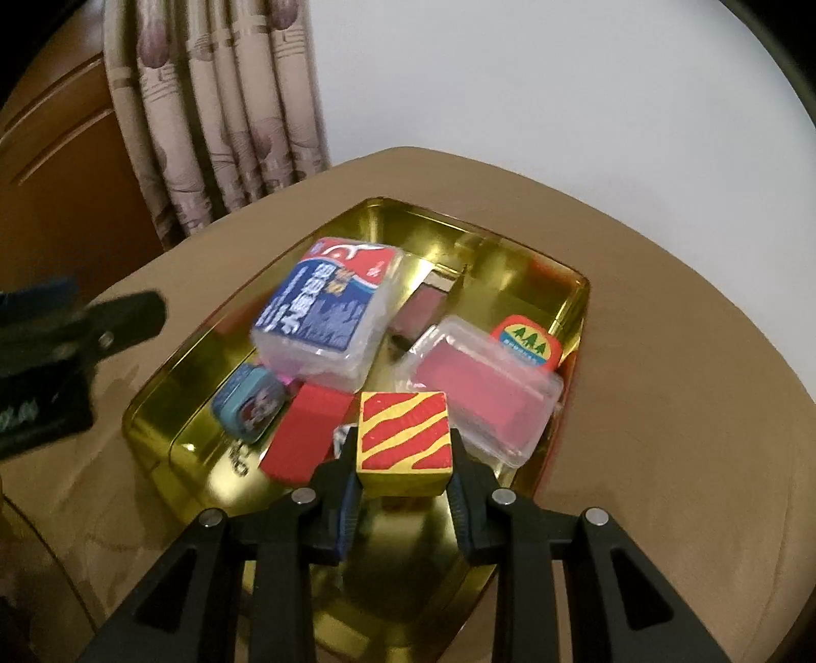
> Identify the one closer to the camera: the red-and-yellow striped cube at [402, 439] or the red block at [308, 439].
red-and-yellow striped cube
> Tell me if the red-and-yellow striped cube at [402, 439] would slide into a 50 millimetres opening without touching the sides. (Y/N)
Y.
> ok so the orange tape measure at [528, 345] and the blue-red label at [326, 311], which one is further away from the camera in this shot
orange tape measure
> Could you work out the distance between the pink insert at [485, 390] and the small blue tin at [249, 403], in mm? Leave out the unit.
114
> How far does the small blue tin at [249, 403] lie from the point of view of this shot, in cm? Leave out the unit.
13.8
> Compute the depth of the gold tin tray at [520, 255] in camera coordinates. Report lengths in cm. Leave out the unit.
20.1
